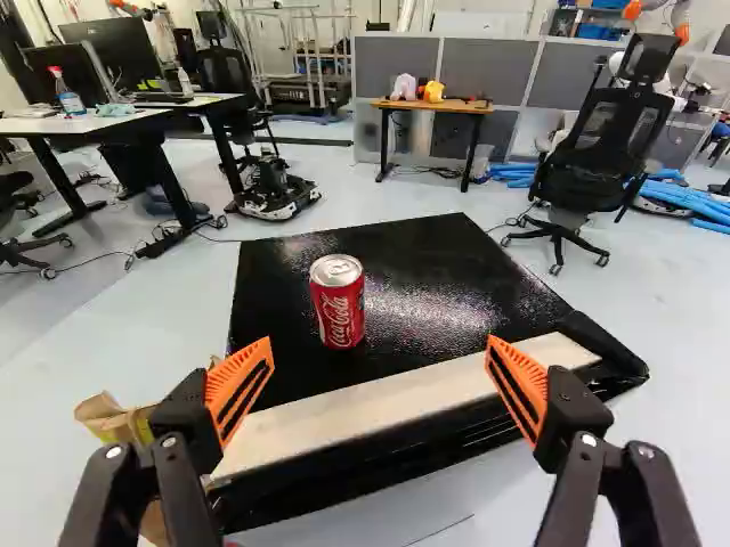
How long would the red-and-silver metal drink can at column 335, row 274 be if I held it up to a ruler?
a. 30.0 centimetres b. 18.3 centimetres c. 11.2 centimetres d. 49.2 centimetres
c. 11.2 centimetres
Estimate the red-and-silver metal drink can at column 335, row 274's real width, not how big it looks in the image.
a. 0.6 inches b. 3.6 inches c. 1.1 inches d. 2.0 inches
d. 2.0 inches
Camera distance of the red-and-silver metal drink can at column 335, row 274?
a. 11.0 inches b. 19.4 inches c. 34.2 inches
a. 11.0 inches
